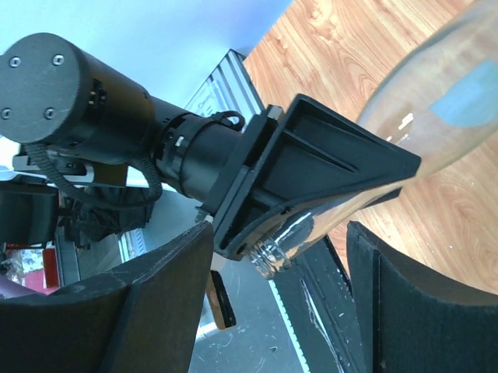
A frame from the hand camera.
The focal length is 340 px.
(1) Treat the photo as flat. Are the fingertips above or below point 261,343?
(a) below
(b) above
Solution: (b)
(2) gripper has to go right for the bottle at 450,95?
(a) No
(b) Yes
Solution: (b)
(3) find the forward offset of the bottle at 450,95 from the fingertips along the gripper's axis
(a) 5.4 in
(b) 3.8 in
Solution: (b)
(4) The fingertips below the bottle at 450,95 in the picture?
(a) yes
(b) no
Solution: (a)
